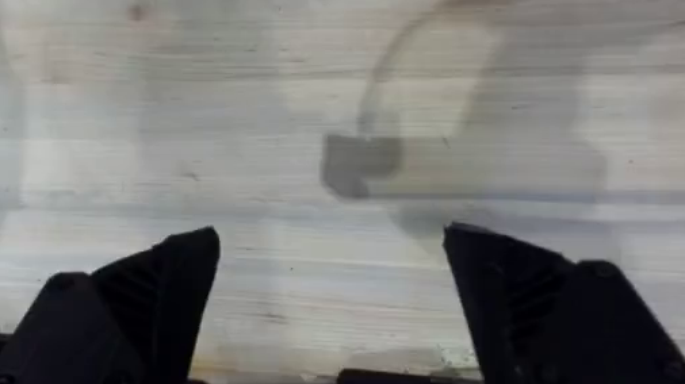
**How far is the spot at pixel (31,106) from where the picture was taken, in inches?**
Roughly 16.2 inches

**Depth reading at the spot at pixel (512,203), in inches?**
Roughly 14.3 inches

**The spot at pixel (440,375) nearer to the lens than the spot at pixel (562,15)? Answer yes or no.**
No

